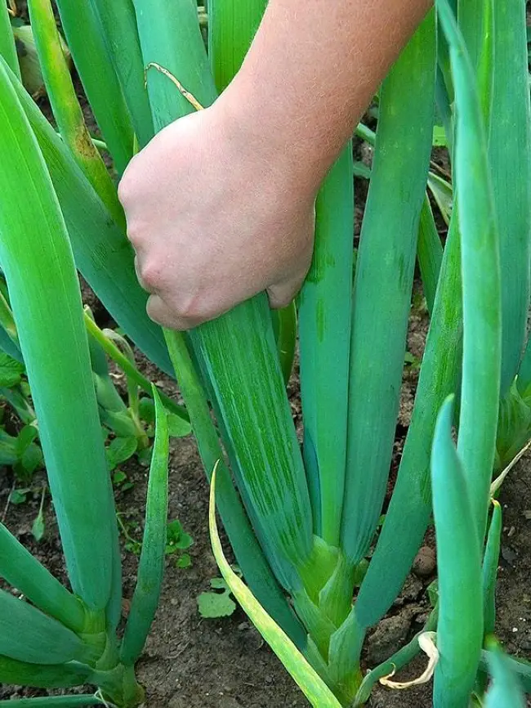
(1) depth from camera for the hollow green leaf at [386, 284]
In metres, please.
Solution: 0.580 m
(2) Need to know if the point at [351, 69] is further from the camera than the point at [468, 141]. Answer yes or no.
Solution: yes
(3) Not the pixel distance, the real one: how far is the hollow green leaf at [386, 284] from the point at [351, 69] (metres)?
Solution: 0.117 m
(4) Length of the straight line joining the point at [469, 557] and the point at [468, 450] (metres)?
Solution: 0.043 m
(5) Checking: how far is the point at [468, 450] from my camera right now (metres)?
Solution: 0.465 m
